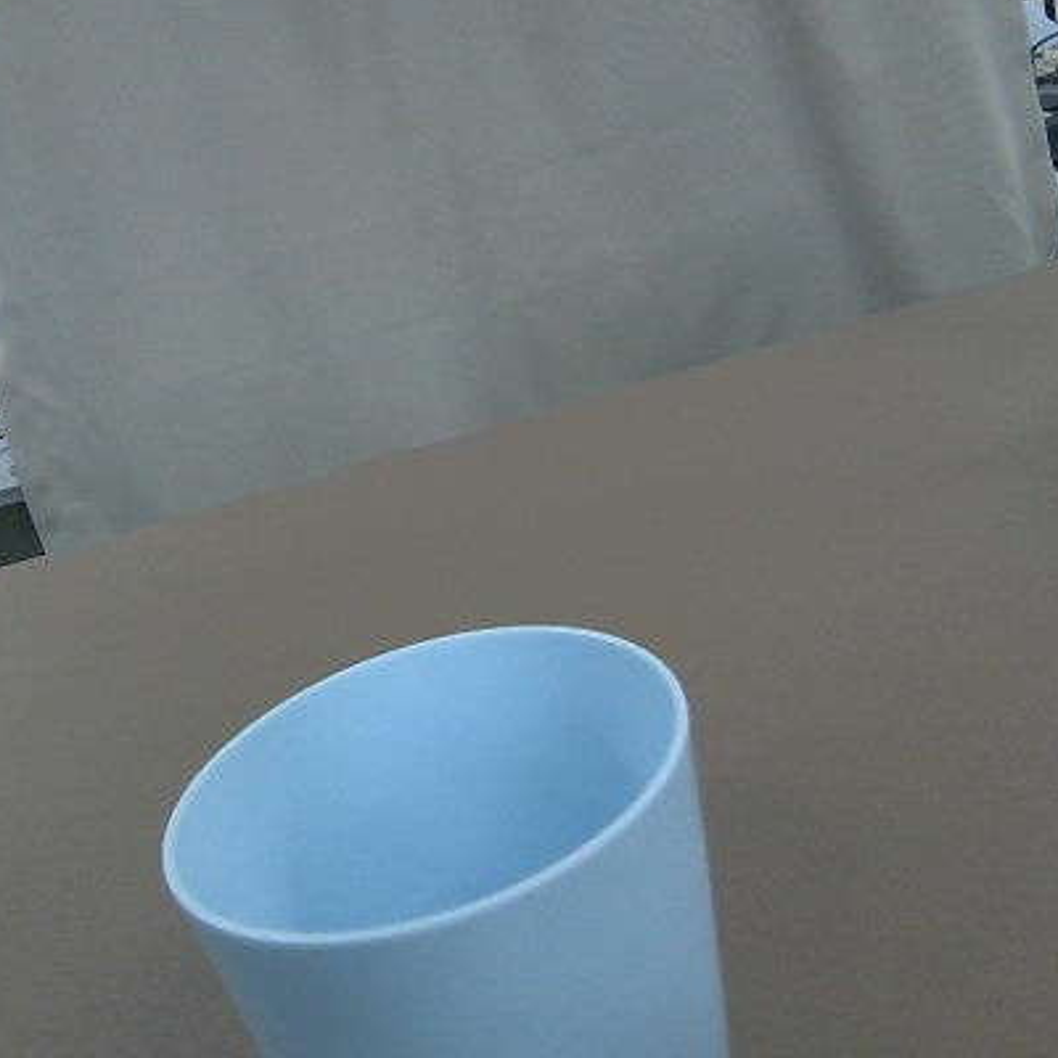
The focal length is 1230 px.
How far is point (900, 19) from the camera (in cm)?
113.5
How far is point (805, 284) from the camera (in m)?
1.21
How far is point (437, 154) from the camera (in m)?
1.18
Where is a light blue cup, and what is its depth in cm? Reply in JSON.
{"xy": [443, 858], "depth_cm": 21.2}
